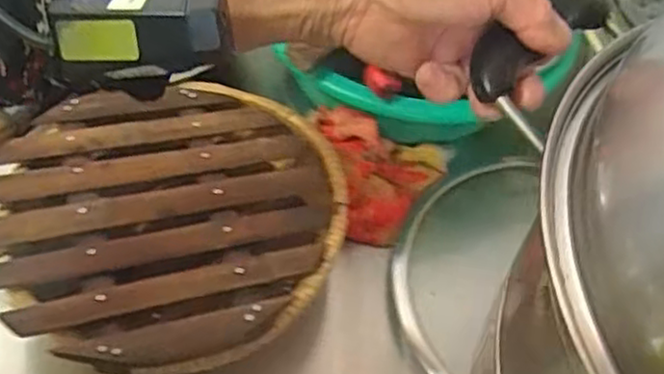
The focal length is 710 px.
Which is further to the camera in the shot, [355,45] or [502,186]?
[502,186]

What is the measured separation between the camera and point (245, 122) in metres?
0.647

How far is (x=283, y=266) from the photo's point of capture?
21.58 inches

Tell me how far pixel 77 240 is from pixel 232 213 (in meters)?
0.120

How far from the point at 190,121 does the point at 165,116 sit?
24 mm

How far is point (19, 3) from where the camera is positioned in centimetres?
29.5

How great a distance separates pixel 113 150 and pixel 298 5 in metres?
0.339

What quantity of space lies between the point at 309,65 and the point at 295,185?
0.110 metres

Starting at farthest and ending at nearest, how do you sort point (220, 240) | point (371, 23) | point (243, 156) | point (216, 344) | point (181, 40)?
point (243, 156) → point (220, 240) → point (216, 344) → point (371, 23) → point (181, 40)

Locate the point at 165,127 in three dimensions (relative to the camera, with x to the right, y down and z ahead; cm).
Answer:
(-14.6, -5.2, 62.8)

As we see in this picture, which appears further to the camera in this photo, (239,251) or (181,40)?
(239,251)

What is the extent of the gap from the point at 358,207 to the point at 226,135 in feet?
0.472

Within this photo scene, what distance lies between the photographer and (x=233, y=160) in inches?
24.25

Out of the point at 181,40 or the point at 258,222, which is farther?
the point at 258,222

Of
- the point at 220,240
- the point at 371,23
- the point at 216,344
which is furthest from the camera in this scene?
the point at 220,240

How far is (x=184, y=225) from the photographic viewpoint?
1.857 feet

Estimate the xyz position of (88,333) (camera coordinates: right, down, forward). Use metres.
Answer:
(-0.170, 0.102, 0.495)

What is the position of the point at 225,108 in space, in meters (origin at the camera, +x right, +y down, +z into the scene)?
(-0.098, -0.072, 0.656)

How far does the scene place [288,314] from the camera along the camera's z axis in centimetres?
54.2

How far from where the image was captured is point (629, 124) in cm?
29.5

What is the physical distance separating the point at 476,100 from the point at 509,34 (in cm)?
3.5

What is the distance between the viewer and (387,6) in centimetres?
31.3

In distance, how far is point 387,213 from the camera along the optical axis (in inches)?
27.12
